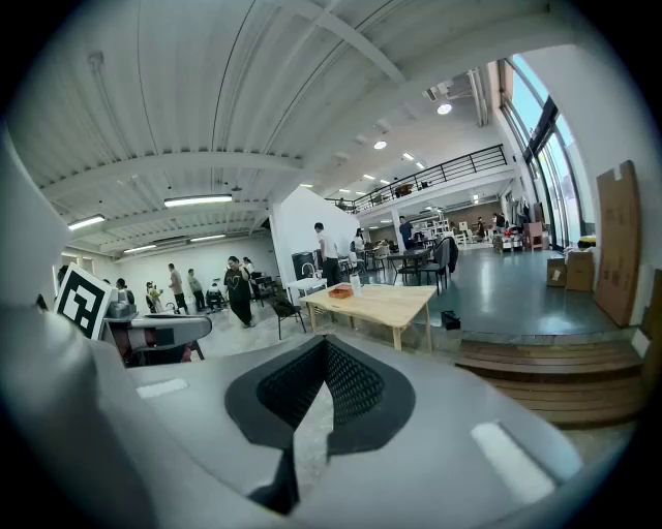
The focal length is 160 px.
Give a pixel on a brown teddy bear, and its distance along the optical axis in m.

I can't tell, because I don't see any brown teddy bear.

How far from the camera would you say the table @ <385, 301> is? Round it.

1.3 meters

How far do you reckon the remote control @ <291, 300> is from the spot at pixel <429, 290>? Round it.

I can't tell, because I don't see any remote control.

whether the spot at pixel <317, 122> is farther from the viewer than the spot at pixel <211, 303>

No

